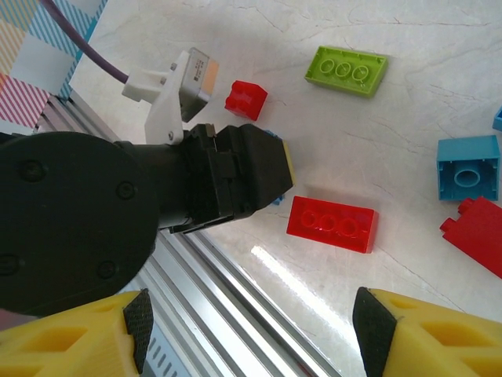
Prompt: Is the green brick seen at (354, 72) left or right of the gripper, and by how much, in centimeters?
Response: right by 8.7

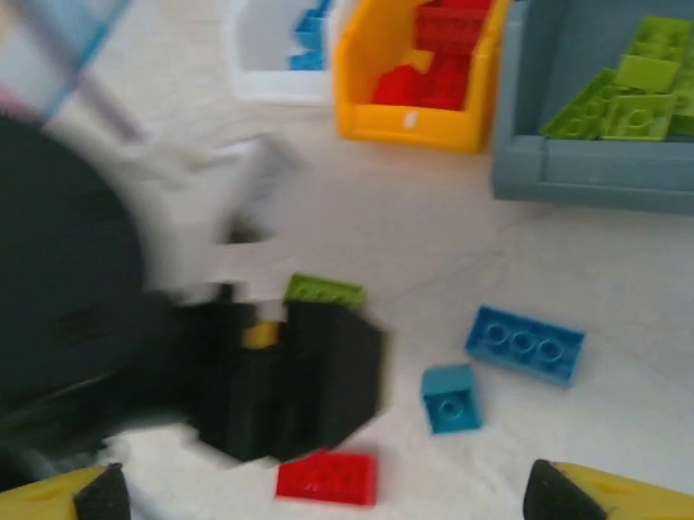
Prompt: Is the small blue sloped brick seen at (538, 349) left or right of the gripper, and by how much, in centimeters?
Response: right by 12.9

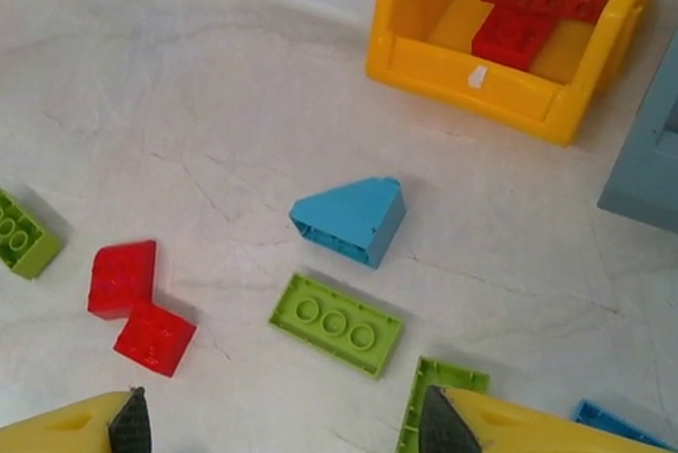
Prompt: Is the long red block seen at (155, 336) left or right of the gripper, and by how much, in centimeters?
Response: left by 6.7

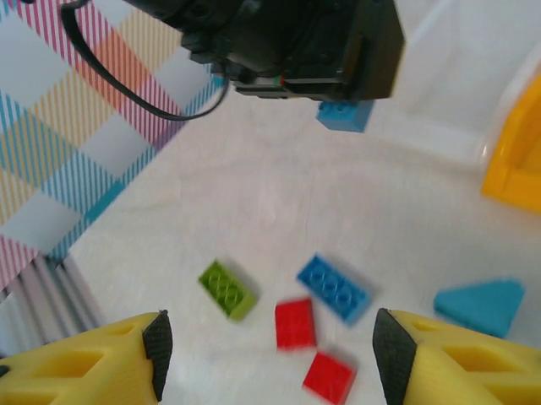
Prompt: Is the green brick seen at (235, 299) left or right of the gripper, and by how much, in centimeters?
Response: left by 3.3

